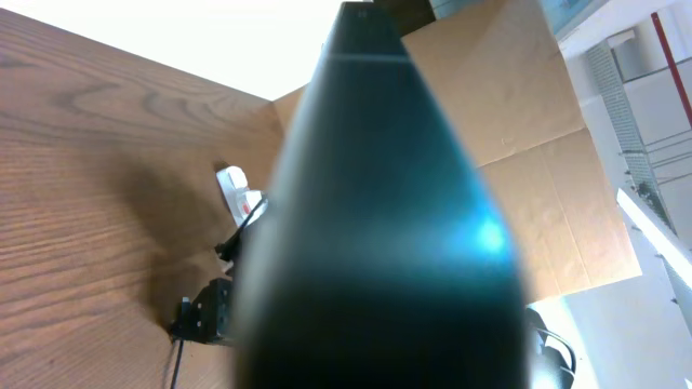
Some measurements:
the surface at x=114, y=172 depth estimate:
440 mm.
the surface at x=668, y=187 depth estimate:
2639 mm.
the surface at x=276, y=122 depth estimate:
1043 mm.
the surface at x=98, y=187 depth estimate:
411 mm.
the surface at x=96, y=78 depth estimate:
465 mm.
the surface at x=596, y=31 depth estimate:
2427 mm.
